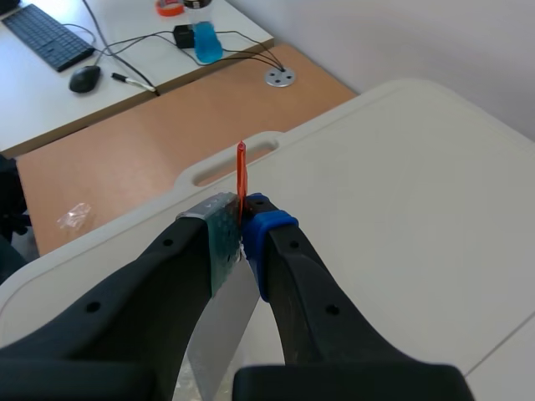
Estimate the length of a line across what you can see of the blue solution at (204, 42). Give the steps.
Real size ≈ 5.8 cm
Opposite edges: (195, 46), (217, 37)
Size in the image = √((217 − 195)² + (46 − 37)²) = 24 px
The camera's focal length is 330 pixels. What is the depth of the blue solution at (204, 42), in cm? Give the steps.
Depth = focal length × real size ÷ size in the image = 330 × 5.8 ÷ 24 = 79.8 cm
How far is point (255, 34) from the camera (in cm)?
87.8
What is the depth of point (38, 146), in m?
0.713
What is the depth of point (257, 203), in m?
0.121
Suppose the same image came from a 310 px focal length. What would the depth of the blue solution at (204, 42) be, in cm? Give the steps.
Depth = focal length × real size ÷ size in the image = 310 × 5.8 ÷ 24 = 74.9 cm
